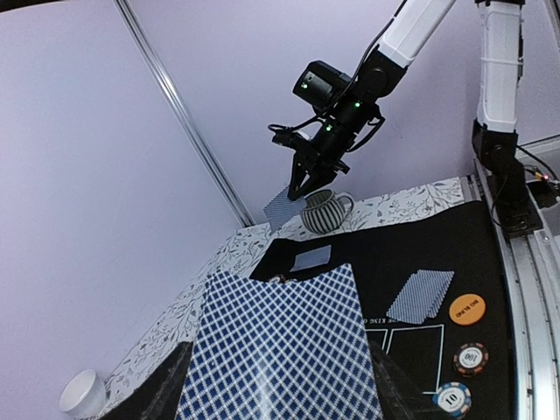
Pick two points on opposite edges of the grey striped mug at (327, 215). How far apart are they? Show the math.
Actual size ≈ 9.9 cm
Opposite edges: (327, 190), (327, 232)
Size in the image = 232 - 190 = 42 px
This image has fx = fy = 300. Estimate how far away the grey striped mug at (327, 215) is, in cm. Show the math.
Distance = focal length × actual size / size in the image = 300 × 9.9 / 42 = 70.7 cm
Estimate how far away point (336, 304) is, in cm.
10.3
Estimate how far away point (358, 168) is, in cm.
76.1
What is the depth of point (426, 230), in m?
0.49
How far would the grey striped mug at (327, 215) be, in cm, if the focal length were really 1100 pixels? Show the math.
Distance = focal length × actual size / size in the image = 1100 × 9.9 / 42 = 259.3 cm
